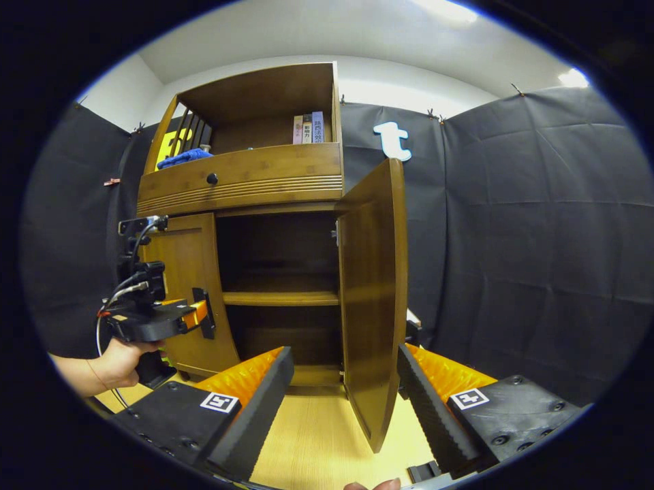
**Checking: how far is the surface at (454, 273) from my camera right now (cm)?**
about 99.2 cm

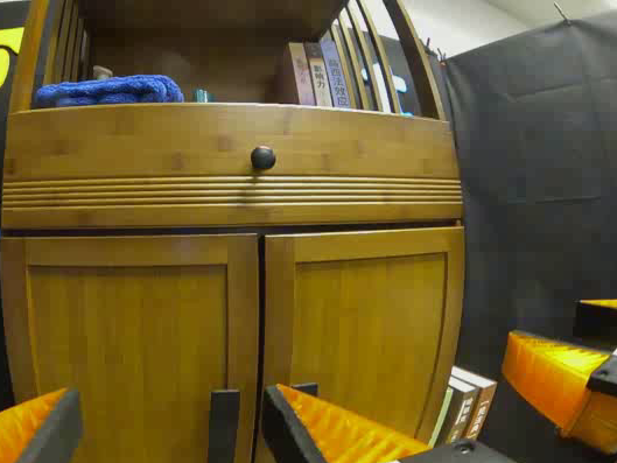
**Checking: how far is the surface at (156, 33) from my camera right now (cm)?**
about 73.3 cm

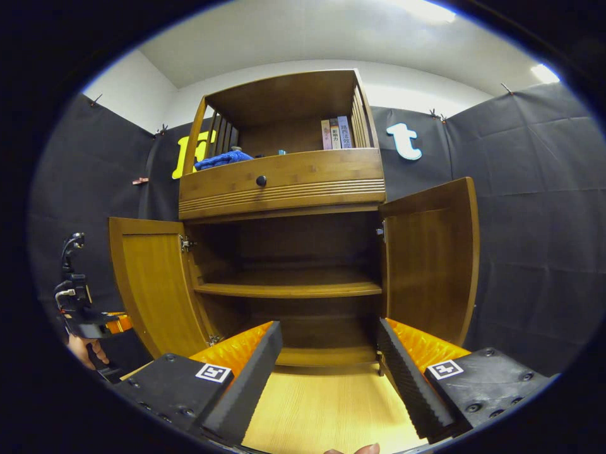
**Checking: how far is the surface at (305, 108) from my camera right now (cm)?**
about 74.4 cm

